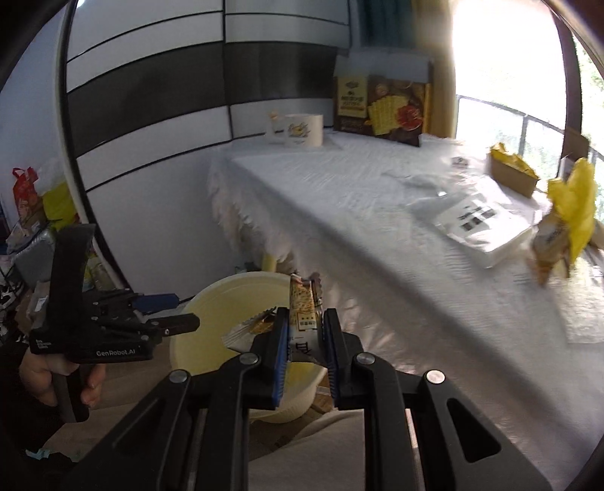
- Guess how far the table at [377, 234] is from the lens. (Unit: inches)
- 8 inches
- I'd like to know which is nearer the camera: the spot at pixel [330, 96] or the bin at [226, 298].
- the bin at [226, 298]
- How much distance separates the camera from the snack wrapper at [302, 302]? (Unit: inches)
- 5 inches
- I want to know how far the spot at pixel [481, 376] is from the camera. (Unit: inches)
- 4 inches
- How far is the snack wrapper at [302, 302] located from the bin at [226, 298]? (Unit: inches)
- 11 inches
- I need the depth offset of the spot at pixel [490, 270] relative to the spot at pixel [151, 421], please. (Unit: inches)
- 5 inches
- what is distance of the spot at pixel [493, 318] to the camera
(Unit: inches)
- 5 inches
